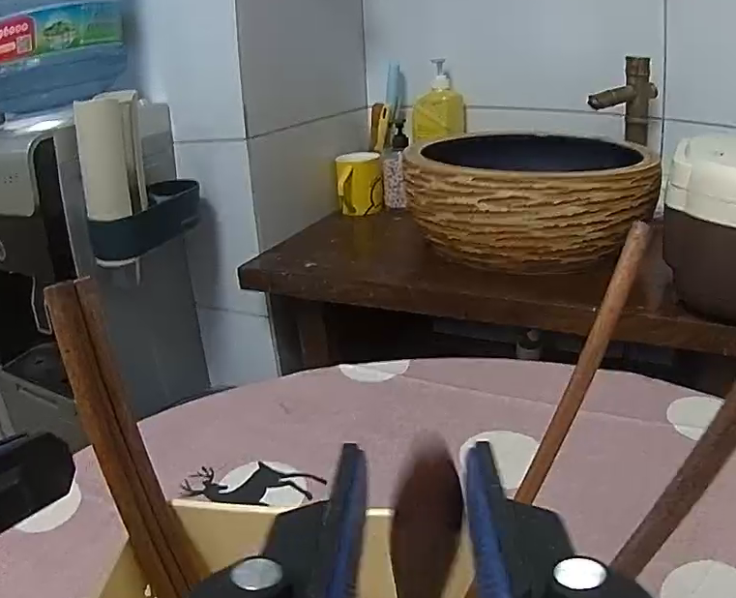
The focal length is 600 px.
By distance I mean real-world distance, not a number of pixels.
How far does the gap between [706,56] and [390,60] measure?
0.611 metres

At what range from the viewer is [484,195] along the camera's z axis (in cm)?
71.2

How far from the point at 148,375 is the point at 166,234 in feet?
0.894

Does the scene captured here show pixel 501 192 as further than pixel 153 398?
No

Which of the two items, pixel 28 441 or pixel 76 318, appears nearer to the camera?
pixel 28 441

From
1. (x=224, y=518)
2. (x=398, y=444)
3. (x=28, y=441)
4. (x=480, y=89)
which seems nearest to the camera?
(x=28, y=441)

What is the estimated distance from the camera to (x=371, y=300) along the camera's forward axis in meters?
0.803

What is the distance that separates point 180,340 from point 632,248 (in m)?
0.959

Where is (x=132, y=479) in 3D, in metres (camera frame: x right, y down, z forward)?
(-0.081, 0.060, 0.185)

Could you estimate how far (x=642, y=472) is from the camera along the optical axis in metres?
0.400

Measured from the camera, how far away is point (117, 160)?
0.731m

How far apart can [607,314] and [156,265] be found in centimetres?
88.6

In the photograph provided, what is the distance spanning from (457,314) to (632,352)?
0.236m

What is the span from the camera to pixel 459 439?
46.6 cm

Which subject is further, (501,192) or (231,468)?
(501,192)

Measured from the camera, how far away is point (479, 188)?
710 millimetres

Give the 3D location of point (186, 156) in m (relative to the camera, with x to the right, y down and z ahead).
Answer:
(-0.304, -0.236, 0.938)

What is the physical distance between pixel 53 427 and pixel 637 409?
36.21 inches

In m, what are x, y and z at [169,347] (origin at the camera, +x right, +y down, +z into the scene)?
(-0.350, 0.084, 1.008)

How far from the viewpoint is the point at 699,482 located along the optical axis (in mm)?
100

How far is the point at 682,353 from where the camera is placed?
671 millimetres

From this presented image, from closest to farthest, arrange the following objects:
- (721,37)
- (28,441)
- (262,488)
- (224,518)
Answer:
1. (28,441)
2. (224,518)
3. (262,488)
4. (721,37)

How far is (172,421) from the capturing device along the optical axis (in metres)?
0.515
